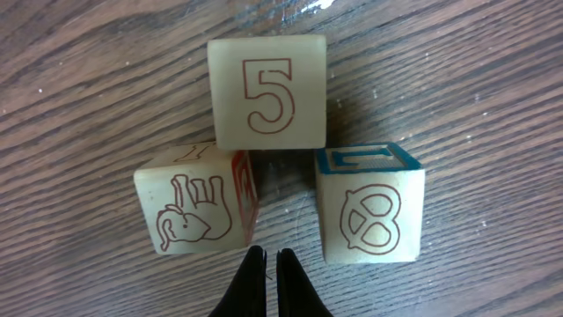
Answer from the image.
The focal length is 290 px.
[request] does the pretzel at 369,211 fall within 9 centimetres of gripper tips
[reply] yes
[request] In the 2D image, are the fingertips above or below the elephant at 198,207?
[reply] below
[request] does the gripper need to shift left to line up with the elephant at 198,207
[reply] yes
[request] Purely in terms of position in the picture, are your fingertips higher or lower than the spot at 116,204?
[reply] lower
